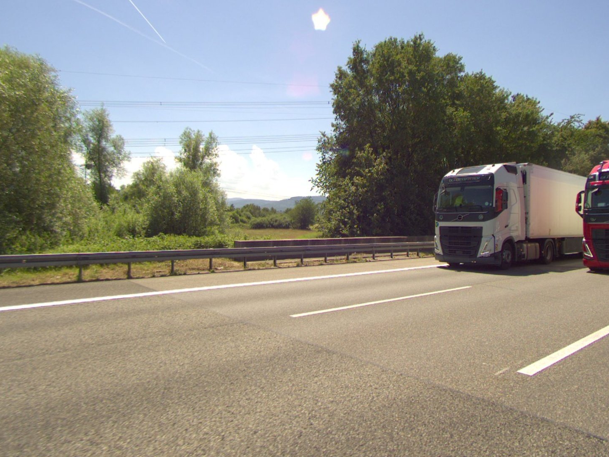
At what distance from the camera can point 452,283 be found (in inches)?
436

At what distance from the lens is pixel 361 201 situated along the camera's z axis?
2686 cm

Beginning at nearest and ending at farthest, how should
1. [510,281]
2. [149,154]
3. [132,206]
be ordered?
[510,281]
[132,206]
[149,154]

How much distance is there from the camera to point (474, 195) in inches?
685

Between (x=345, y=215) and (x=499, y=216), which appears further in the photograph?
(x=345, y=215)

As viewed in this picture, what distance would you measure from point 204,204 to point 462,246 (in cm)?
2215

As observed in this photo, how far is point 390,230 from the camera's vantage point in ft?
90.7

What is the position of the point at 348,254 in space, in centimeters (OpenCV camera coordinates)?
(195, 110, 1854)

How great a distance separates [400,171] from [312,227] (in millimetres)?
7569

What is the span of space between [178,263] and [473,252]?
35.1 feet

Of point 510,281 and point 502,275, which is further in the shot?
point 502,275

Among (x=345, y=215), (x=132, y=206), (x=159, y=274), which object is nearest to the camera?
(x=159, y=274)

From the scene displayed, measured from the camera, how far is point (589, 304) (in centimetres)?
796

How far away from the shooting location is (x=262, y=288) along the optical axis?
32.6 ft

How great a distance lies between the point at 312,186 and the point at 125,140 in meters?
20.7

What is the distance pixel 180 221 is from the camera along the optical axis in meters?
31.6

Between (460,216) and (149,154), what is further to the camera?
(149,154)

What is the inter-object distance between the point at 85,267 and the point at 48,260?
2228mm

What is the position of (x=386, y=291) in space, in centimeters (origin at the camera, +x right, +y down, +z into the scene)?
(189, 139, 964)

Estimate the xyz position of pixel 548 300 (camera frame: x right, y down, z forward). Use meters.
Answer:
(4.90, 1.39, 8.34)

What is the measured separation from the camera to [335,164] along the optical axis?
34.3 meters

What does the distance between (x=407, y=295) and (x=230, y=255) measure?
703 cm

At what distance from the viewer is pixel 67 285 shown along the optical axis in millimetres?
10369
